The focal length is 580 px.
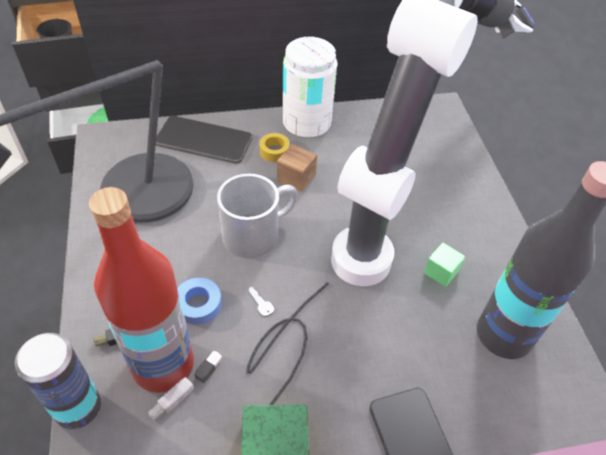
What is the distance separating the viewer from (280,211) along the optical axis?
0.847 metres

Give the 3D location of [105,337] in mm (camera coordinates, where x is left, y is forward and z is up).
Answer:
(243, 726, -135)

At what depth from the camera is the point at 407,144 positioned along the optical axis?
0.649m

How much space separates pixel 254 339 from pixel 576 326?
42.8 cm

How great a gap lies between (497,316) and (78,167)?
2.155 ft

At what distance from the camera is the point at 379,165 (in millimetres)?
661

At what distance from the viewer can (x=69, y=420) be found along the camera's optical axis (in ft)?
2.109

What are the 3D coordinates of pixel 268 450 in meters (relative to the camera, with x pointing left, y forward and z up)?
(0.037, 0.624, -0.237)

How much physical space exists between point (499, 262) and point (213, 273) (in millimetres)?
407

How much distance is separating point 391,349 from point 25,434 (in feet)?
3.540

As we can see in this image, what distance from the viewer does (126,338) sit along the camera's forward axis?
59.7cm

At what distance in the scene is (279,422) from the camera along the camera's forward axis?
2.109 feet

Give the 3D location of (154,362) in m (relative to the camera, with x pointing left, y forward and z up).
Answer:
(0.160, 0.637, -0.146)

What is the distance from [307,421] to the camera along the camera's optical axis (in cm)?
64.5

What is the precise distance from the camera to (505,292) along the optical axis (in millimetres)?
670

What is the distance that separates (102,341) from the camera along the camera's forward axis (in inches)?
28.54

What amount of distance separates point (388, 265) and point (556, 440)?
0.289 metres

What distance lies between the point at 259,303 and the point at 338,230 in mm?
170
